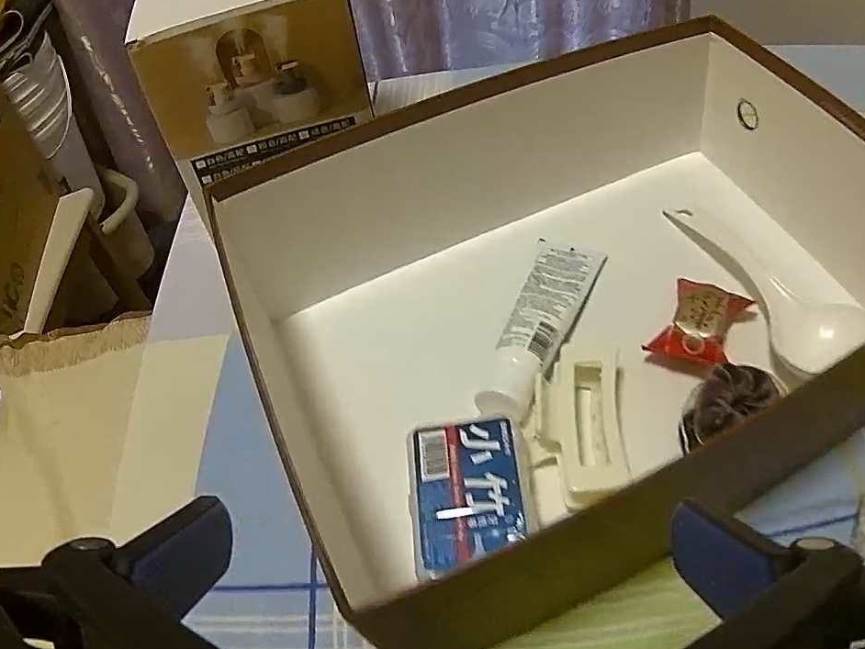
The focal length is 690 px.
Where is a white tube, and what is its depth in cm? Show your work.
Location: (564, 272)
Endpoints: (507, 319), (562, 342)
Size in pixels = sqrt((562 - 507)^2 + (342 - 319)^2) = 60 px
Actual size: about 3.3 cm
Depth = focal length * actual size / size in pixels = 690 * 3.3 / 60 = 38.0 cm
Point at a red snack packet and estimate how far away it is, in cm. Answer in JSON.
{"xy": [706, 309], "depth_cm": 36.1}
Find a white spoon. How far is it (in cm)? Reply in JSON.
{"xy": [809, 334], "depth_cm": 37.1}
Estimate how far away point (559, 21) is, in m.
1.42
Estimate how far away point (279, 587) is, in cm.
32.5
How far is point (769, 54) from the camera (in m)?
0.36
